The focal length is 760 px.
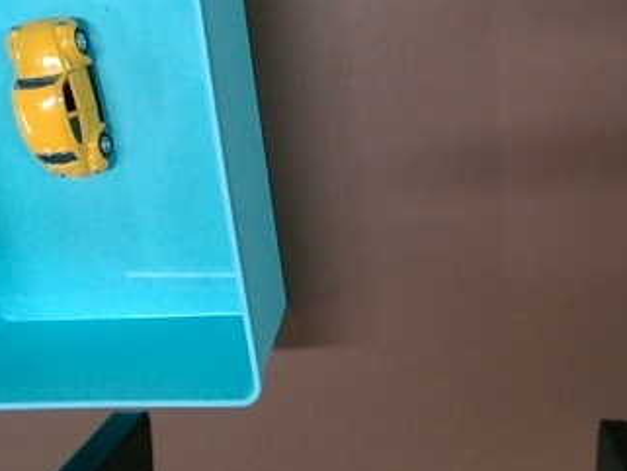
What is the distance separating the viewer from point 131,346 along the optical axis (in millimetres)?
553

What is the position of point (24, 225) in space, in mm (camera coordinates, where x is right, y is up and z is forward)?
(-206, 9, 582)

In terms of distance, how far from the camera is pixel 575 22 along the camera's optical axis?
0.442 metres

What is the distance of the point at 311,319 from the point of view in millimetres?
556

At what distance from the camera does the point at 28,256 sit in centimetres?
59.1

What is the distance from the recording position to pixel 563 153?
47.2cm

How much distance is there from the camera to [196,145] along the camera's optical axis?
20.86 inches

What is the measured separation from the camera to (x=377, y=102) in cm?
48.8

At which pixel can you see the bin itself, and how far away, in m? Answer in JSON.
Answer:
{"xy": [233, 90], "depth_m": 0.444}

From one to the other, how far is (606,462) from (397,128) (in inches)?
14.56

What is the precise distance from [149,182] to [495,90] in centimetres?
24.7

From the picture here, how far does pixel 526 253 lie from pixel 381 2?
19.2cm

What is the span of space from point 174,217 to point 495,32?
0.257 m

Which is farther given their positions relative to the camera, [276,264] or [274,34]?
[276,264]

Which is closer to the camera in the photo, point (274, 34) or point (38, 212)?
point (274, 34)

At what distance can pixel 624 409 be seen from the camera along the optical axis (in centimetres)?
52.9

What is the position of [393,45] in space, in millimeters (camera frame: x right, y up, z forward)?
(51, 120, 472)

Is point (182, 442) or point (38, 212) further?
point (182, 442)
